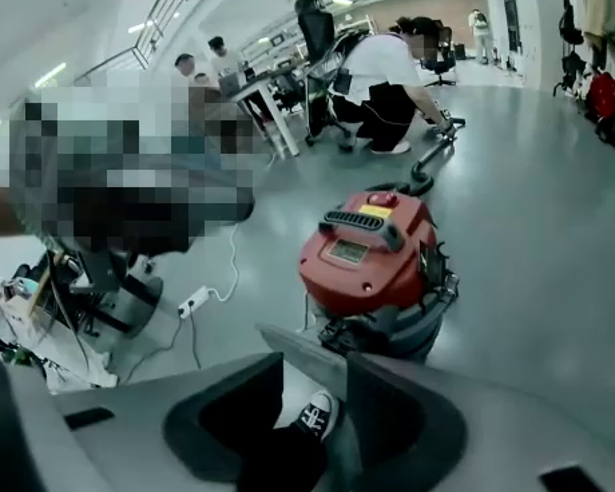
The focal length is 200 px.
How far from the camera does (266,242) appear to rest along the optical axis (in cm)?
119.0

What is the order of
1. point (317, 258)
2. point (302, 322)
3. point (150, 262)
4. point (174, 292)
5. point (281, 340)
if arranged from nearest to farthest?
point (281, 340) < point (317, 258) < point (302, 322) < point (174, 292) < point (150, 262)

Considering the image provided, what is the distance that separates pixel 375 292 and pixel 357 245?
9.1cm

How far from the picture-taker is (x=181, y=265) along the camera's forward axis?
1.495 m

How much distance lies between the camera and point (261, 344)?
0.773 meters

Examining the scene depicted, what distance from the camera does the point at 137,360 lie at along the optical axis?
1.011 m

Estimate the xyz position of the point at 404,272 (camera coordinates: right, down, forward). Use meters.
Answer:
(0.141, 0.037, 0.274)

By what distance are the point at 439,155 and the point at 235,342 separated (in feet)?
5.044

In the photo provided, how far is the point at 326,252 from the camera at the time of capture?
34.2cm

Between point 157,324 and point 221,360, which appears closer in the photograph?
point 221,360

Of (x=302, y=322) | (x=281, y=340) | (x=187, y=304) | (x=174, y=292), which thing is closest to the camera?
(x=281, y=340)

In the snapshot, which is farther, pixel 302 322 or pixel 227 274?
pixel 227 274

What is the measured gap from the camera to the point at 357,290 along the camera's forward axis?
0.883 ft

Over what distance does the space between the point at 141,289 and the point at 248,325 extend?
106.2cm

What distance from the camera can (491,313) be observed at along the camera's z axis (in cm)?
49.1

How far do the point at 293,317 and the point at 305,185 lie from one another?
3.225ft

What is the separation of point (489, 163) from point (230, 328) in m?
1.647

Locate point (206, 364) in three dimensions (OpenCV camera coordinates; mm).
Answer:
(-476, 550, 806)

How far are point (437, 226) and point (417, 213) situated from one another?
0.576 meters

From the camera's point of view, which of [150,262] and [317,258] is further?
[150,262]

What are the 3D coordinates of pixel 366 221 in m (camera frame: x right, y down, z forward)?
(0.090, -0.038, 0.300)

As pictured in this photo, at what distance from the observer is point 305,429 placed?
438mm

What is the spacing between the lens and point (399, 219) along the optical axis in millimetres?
330
